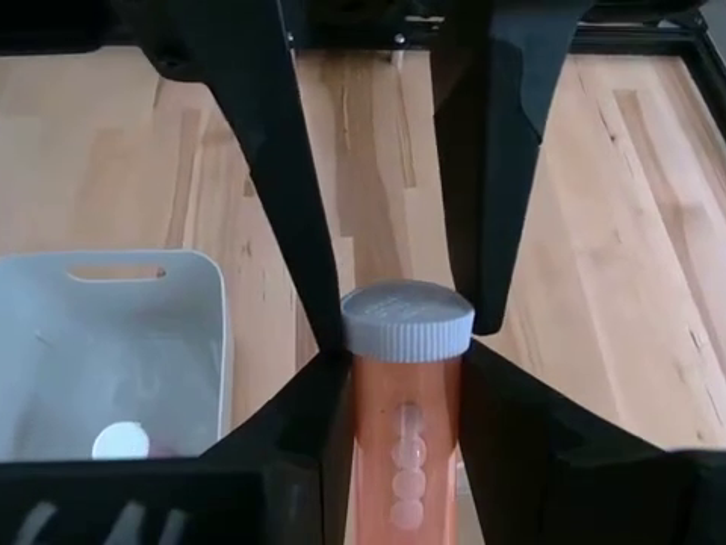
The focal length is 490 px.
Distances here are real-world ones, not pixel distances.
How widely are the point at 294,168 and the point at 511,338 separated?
30.4cm

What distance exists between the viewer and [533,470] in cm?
6.4

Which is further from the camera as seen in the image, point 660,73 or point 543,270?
point 660,73

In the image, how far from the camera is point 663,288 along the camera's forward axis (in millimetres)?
385

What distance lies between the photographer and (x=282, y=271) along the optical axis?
37.0 centimetres

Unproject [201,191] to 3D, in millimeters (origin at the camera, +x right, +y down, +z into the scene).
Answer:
(-131, -66, 399)

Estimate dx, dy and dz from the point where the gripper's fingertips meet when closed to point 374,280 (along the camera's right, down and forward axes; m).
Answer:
(-0.002, -0.012, 0.262)

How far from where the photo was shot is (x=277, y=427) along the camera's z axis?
0.214 ft

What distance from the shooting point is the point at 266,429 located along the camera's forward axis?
0.065m

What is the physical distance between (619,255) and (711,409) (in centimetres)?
12.9

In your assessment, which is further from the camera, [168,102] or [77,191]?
[168,102]

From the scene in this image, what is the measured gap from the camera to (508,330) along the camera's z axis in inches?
14.17

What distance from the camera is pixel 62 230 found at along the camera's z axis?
0.373 m

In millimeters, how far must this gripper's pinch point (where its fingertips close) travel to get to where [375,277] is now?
264

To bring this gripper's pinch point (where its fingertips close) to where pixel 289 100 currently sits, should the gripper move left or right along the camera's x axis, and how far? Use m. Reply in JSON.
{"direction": "left", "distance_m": 0.023}

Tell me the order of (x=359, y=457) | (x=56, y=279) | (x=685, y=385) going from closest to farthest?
(x=359, y=457), (x=56, y=279), (x=685, y=385)

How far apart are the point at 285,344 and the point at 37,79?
347 mm

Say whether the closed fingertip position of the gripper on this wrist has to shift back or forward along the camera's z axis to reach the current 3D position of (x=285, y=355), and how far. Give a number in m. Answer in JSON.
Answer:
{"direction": "forward", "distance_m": 0.231}

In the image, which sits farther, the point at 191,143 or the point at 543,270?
the point at 191,143

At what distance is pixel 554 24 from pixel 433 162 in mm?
349

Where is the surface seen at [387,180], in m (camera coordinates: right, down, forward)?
(0.021, -0.078, 0.417)

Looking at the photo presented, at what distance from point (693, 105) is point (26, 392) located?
622 millimetres

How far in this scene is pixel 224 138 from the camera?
0.425 meters

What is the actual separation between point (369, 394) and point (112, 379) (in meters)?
0.287

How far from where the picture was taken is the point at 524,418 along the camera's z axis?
0.223 feet

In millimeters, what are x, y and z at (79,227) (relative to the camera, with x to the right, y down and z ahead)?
(-218, -34, 375)

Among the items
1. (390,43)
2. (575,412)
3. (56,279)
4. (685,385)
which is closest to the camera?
(575,412)
